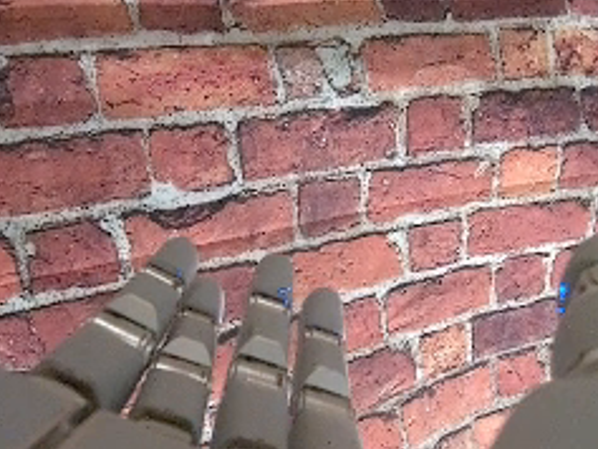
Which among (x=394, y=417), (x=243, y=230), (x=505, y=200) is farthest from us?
(x=505, y=200)

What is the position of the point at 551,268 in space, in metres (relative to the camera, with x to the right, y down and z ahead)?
(0.362, 0.062, 0.805)

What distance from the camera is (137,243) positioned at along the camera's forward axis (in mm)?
558

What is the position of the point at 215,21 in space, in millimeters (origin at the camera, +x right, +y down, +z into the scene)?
(-85, -185, 609)

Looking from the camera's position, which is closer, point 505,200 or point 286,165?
point 286,165

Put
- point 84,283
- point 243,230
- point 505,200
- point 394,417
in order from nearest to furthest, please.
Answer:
point 84,283, point 243,230, point 394,417, point 505,200

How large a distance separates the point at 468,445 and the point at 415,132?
0.397 meters

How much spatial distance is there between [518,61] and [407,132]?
19.4cm

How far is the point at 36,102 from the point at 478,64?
1.657 ft

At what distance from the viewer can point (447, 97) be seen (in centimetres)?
70.7

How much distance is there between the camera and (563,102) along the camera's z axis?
2.602 ft

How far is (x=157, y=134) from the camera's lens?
22.66 inches

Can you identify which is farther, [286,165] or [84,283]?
[286,165]

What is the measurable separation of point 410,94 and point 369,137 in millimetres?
68

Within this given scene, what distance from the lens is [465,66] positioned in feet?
2.366

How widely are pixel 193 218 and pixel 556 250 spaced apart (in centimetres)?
52.5

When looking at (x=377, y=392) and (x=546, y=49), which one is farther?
(x=546, y=49)

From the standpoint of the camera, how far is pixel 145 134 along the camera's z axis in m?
0.572

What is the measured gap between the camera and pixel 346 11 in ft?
2.165

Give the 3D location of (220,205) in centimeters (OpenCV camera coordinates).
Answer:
(-8.2, -1.5, 59.9)

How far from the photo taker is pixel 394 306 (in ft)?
2.285

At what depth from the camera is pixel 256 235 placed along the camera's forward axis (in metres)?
0.615

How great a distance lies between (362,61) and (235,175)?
0.610ft
